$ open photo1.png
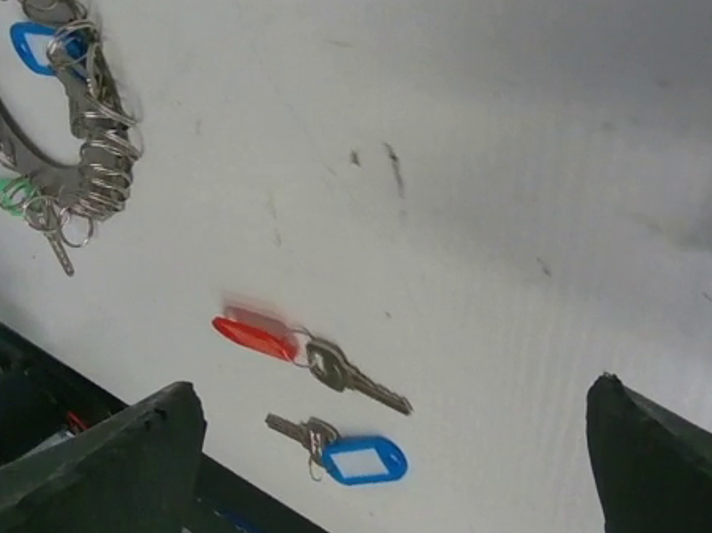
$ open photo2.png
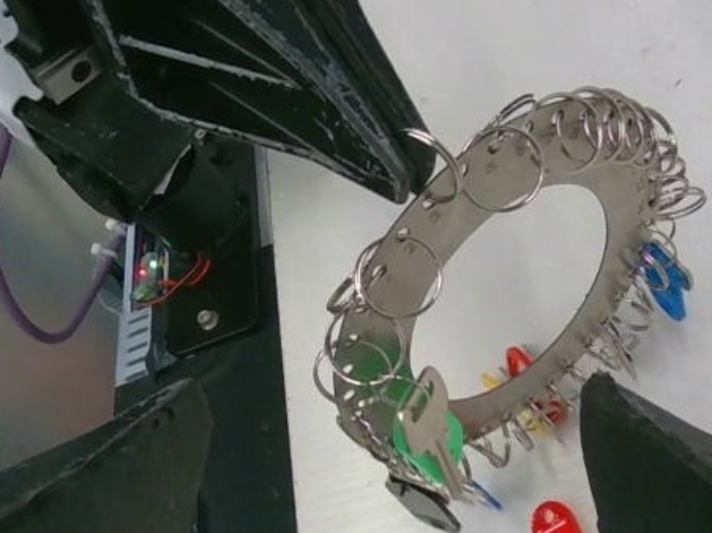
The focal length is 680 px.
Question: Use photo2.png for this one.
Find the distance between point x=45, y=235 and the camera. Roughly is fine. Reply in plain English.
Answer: From the lens, point x=45, y=235 is about 59 cm away.

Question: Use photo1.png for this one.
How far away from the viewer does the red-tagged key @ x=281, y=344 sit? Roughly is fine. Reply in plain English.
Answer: The depth of the red-tagged key @ x=281, y=344 is 30 cm.

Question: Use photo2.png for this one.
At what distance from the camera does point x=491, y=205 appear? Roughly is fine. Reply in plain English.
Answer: The camera's distance to point x=491, y=205 comes out to 19 cm.

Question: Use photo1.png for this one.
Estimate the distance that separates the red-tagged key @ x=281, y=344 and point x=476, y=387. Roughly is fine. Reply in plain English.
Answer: The actual distance between the red-tagged key @ x=281, y=344 and point x=476, y=387 is close to 10 cm.

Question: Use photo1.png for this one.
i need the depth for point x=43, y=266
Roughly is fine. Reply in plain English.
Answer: Point x=43, y=266 has a depth from the camera of 45 cm.

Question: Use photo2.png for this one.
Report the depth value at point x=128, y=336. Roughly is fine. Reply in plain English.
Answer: The camera sees point x=128, y=336 at a depth of 48 cm.

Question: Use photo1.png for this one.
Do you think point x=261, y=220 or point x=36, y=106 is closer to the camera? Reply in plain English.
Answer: Out of point x=261, y=220 and point x=36, y=106, closest to the camera is point x=261, y=220.

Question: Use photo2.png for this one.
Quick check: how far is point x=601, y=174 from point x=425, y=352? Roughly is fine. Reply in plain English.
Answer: The 3D distance between point x=601, y=174 and point x=425, y=352 comes to 19 cm.

